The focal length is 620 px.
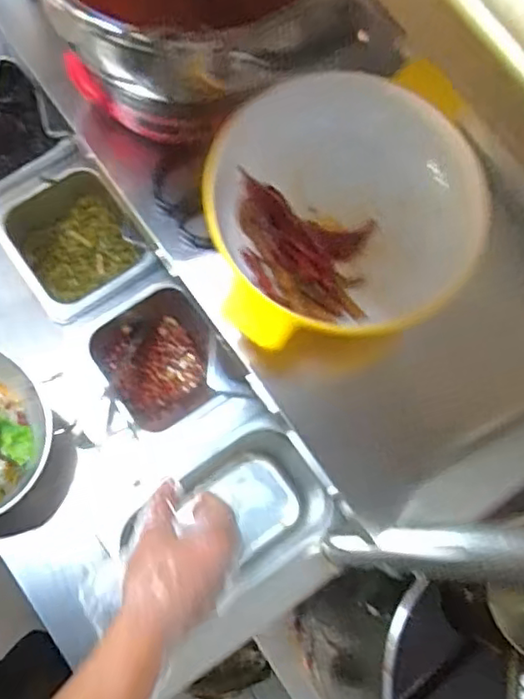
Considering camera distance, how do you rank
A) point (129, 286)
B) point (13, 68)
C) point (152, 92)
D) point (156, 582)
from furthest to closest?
point (13, 68), point (129, 286), point (152, 92), point (156, 582)

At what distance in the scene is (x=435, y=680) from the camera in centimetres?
87.2

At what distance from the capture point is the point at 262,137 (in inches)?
20.51

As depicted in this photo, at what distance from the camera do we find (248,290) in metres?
0.463

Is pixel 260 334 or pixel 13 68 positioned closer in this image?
pixel 260 334

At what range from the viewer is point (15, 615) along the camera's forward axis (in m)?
1.147

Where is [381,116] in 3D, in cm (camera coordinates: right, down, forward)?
(8.8, -17.8, 52.9)

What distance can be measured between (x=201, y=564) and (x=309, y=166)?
1.099ft

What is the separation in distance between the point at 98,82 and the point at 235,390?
350 millimetres

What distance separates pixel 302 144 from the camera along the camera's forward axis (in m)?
0.530

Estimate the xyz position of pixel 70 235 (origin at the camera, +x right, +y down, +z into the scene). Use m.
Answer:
(-0.260, -0.150, 0.825)

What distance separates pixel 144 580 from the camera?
0.442 metres

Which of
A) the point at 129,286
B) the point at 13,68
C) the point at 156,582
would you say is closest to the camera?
the point at 156,582

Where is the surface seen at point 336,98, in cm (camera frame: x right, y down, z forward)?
(5.2, -19.1, 52.3)

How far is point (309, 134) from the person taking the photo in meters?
0.526

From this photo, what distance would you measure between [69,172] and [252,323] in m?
0.450

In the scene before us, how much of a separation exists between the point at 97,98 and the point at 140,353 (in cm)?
32.2

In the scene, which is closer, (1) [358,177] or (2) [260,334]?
(2) [260,334]

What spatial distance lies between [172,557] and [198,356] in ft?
1.303

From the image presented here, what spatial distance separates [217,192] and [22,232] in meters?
0.406

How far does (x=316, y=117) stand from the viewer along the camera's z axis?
52.3 centimetres

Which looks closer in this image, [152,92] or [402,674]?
[152,92]

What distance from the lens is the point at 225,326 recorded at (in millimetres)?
590
